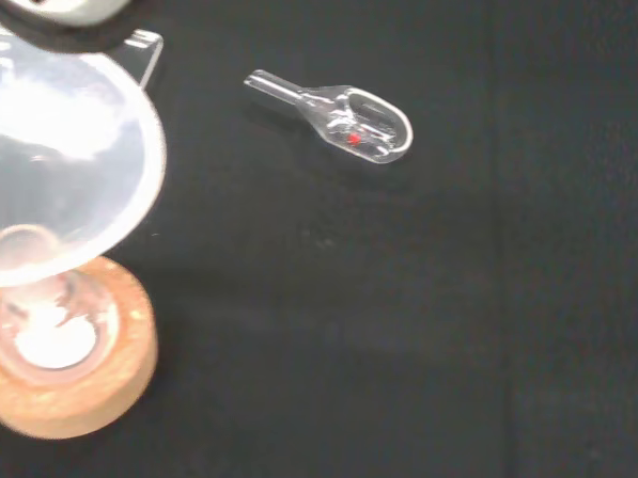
Query: Of the two, the flask seen at [48, 332] and point [185, 276], which is closest to the camera?
Result: The flask seen at [48, 332], I think.
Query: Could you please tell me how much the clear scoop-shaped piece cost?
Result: Sorry, the photo can't show its price.
Query: Point [182, 241]: how much farther than point [155, 414]? No need to be exact.
Result: About 0.05 m.
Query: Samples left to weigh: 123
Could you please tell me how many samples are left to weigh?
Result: 123 samples
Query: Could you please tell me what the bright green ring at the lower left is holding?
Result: The ring is actually tan or light brown rather than green, and it holds something clear and shiny.
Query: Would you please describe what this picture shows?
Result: A clear scoop-shaped piece with a red mark lies on a dark surface, with a translucent round item and a tan ring holding something clear at the left.
